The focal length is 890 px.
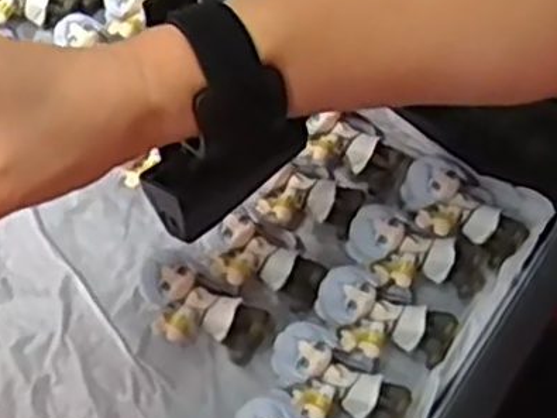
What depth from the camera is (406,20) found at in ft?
1.058

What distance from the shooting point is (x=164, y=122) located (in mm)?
308

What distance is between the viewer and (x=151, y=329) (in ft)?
1.335

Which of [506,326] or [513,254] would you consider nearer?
[506,326]

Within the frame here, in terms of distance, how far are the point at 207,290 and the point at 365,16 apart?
15.1 centimetres

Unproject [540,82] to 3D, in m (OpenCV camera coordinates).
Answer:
(0.103, -0.050, 0.346)

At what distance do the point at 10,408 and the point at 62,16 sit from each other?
0.208 m

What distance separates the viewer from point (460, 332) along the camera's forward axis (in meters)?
0.393

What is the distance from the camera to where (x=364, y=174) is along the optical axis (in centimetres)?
44.2

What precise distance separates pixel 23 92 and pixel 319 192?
177mm

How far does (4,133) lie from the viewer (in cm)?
27.2

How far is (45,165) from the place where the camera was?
0.280 metres

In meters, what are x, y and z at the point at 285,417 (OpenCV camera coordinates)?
(0.003, 0.085, 0.371)

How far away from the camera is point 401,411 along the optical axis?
1.270 ft

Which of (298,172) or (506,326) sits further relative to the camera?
(298,172)

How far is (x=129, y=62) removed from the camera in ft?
1.001

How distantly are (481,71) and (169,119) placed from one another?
12.2 cm

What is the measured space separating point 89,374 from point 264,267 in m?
0.091

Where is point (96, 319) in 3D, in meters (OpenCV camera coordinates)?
(-0.084, 0.051, 0.414)

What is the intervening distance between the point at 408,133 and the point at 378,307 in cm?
9.1
